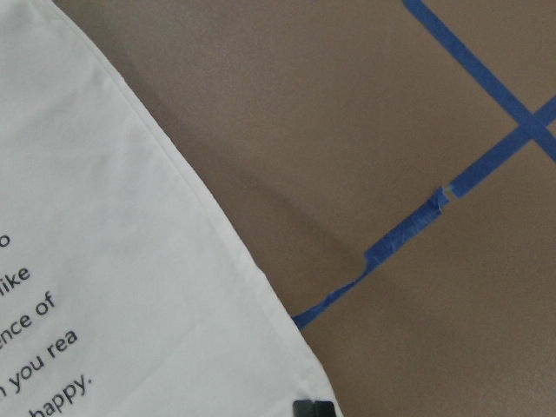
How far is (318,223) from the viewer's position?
222 millimetres

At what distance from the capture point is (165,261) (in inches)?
8.51

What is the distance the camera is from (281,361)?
0.194m

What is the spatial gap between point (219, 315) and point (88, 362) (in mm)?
73

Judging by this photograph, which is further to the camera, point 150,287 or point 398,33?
point 398,33

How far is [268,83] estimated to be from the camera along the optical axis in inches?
9.38

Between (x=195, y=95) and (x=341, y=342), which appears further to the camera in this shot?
(x=195, y=95)

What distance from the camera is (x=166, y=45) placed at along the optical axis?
0.807ft

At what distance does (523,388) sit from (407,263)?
0.275 feet

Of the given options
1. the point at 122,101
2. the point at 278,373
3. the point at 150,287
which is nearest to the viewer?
the point at 278,373

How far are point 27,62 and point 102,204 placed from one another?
107mm

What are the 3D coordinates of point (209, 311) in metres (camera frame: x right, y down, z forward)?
(-0.036, 0.054, 0.207)

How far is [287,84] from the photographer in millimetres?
237

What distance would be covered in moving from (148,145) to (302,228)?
10.1cm

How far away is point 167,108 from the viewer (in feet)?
0.784

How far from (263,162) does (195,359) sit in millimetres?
111

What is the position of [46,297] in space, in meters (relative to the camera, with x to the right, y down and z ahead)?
(-0.125, 0.048, 0.215)

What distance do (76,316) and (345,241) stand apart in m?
0.149

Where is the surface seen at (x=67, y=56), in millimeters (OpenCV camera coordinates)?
(-130, -93, 247)

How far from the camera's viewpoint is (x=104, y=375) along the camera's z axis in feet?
0.681

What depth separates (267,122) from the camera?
9.21 inches

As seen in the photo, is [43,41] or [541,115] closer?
[541,115]

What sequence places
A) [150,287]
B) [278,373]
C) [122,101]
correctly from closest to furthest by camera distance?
[278,373], [150,287], [122,101]
